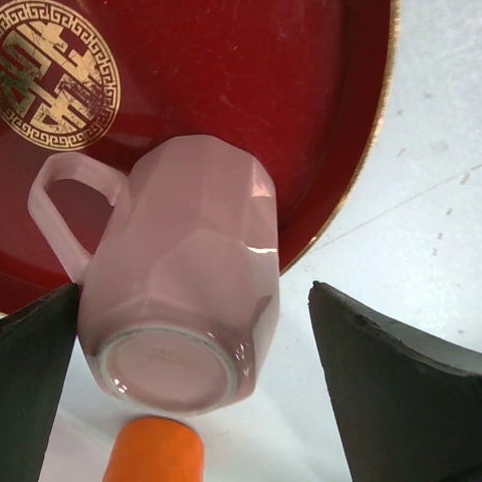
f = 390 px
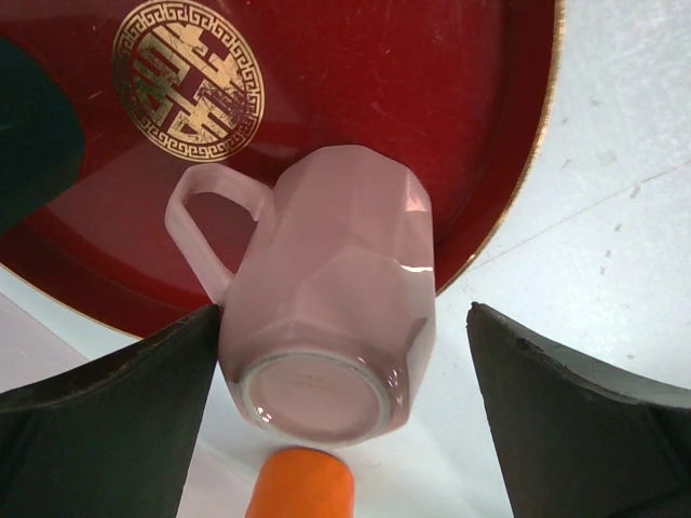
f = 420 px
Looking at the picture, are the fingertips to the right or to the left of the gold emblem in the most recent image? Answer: Right
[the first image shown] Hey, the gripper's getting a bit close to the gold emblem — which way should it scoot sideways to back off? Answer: Right
